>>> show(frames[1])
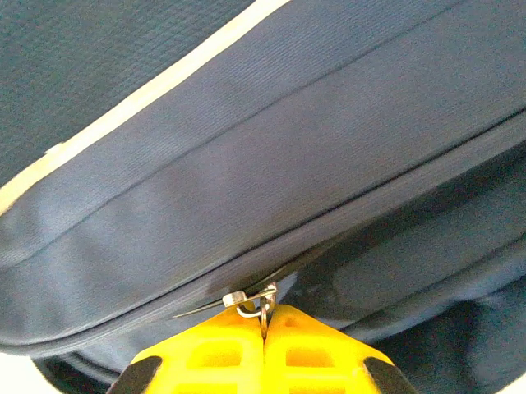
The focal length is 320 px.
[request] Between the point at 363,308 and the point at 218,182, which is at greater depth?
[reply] Between the point at 363,308 and the point at 218,182, the more distant from the lens is the point at 363,308.
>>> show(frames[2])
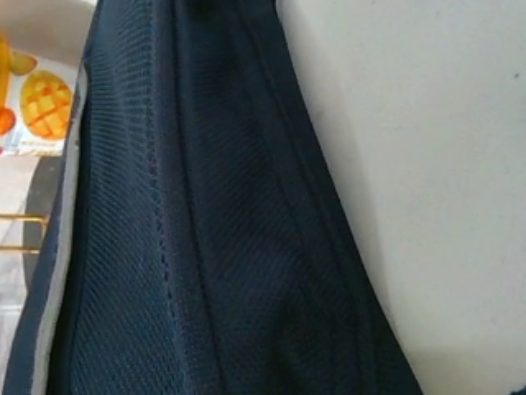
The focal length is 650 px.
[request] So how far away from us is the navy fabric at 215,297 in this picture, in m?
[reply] The range from the camera to the navy fabric at 215,297 is 0.089 m.
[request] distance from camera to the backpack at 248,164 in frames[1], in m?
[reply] From where the picture was taken, the backpack at 248,164 in frames[1] is about 0.091 m away.
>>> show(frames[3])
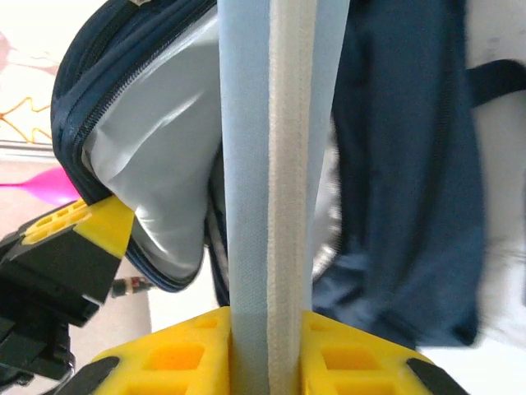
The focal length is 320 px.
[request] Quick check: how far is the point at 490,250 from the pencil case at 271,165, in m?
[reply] Between the point at 490,250 and the pencil case at 271,165, the distance is 0.207 m.
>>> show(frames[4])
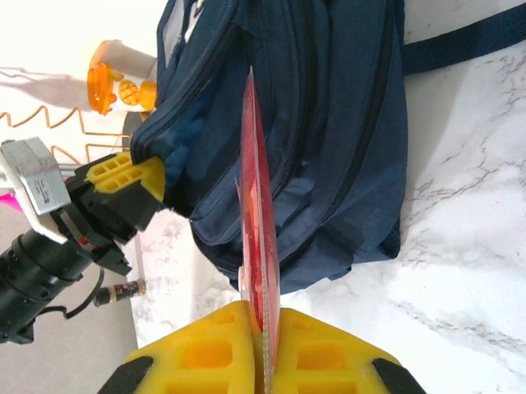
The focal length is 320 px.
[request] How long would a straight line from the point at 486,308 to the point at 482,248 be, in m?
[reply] The point at 486,308 and the point at 482,248 are 0.043 m apart.
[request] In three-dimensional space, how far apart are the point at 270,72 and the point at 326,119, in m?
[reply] The estimated distance from the point at 326,119 to the point at 270,72 is 0.048 m.
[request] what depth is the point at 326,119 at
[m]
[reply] The z-distance from the camera to the point at 326,119 is 0.221 m.
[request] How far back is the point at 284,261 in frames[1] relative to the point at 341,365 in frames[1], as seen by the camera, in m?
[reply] The point at 284,261 in frames[1] is more remote from the camera than the point at 341,365 in frames[1] by 0.031 m.
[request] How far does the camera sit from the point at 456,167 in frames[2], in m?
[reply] The z-distance from the camera to the point at 456,167 in frames[2] is 0.094 m.
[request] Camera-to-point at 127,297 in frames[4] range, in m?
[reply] The picture puts the point at 127,297 in frames[4] at a depth of 0.724 m.
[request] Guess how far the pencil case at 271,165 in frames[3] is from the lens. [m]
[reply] The z-distance from the camera to the pencil case at 271,165 in frames[3] is 0.059 m.
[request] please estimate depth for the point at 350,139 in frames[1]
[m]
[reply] The point at 350,139 in frames[1] is at a depth of 0.088 m.
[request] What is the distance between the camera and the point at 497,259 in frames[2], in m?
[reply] The estimated depth of the point at 497,259 in frames[2] from the camera is 0.087 m.
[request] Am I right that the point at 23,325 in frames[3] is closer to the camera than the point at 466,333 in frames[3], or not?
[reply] yes
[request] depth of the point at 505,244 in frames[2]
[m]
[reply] The camera's distance to the point at 505,244 in frames[2] comes out to 0.086 m.
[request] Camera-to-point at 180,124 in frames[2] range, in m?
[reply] Along the camera's viewing axis, the point at 180,124 in frames[2] is 0.104 m out.
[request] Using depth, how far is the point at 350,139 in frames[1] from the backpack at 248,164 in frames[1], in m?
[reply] From the point at 350,139 in frames[1] to the backpack at 248,164 in frames[1] it is 0.029 m.
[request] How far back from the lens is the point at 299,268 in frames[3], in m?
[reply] The camera's distance to the point at 299,268 in frames[3] comes out to 0.063 m.
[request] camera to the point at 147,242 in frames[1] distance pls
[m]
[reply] The point at 147,242 in frames[1] is at a depth of 0.099 m.
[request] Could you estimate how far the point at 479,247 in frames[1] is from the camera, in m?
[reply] Seen from the camera, the point at 479,247 in frames[1] lies at a depth of 0.108 m.
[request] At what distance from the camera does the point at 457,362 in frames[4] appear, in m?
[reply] In camera coordinates, the point at 457,362 in frames[4] has a depth of 0.241 m.
